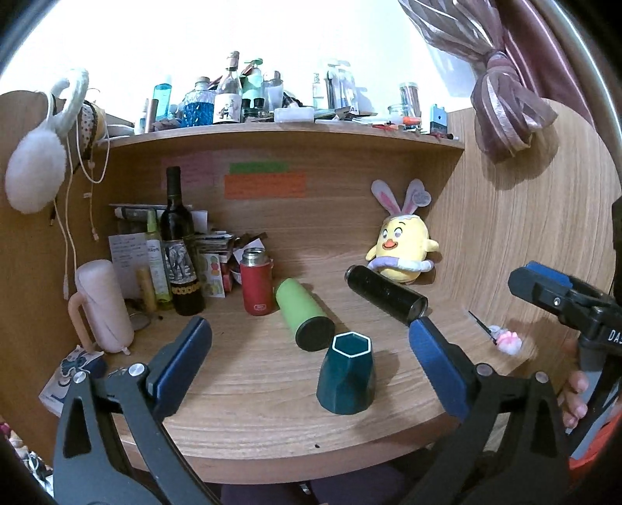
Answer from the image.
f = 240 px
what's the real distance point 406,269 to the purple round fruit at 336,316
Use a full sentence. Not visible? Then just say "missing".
missing
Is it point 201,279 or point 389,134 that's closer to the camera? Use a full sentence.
Of point 201,279 and point 389,134, the lower depth value goes to point 389,134.
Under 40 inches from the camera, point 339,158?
Yes.
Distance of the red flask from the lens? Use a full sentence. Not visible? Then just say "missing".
Judging by eye, the red flask is 17.2 inches from the camera.
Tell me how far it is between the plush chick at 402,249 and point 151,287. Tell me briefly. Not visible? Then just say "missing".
Straight-line distance, the plush chick at 402,249 to point 151,287: 22.8 inches.
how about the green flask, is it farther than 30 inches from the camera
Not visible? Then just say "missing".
No.
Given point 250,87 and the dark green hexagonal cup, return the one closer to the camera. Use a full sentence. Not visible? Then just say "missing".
Of point 250,87 and the dark green hexagonal cup, the shallower in depth is the dark green hexagonal cup.
